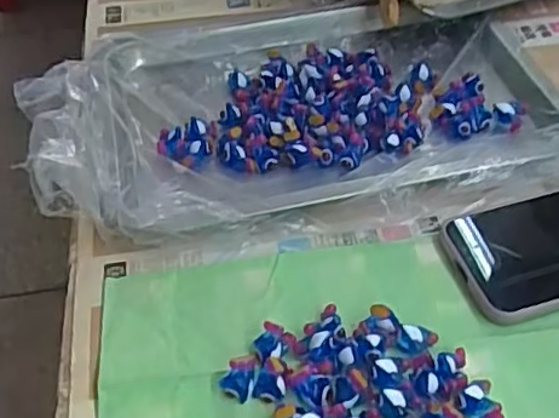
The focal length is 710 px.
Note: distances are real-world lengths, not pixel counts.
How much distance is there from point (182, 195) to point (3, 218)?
118.9 cm

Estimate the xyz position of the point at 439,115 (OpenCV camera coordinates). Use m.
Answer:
(0.112, -0.065, 0.496)

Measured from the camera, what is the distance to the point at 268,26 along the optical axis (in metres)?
0.58

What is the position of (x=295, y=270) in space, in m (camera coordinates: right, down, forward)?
(0.009, 0.036, 0.410)

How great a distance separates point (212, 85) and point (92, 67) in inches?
3.49

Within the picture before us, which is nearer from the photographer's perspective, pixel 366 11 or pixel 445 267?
pixel 445 267

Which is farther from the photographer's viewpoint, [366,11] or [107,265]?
[366,11]

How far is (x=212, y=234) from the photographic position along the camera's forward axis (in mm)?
419

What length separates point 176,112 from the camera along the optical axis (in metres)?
0.52

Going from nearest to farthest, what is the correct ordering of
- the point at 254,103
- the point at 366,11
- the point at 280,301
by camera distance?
the point at 280,301 < the point at 254,103 < the point at 366,11

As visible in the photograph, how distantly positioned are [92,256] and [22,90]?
5.60 inches

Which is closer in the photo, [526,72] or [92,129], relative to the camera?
[92,129]

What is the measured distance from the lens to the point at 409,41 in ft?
1.86

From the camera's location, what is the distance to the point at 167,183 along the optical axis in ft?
1.51

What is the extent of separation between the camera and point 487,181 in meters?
0.44

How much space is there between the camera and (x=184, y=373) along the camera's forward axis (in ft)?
1.19

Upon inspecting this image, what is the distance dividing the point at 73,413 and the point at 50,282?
1.12 m

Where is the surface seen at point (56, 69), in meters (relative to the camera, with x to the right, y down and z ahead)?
(-0.157, -0.098, 0.511)

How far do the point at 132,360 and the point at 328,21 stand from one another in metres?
0.34

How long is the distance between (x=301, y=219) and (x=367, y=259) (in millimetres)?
46

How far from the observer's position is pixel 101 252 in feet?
1.40

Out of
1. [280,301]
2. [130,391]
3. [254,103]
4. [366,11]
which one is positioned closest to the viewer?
[130,391]

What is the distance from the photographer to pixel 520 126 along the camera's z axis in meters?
0.49
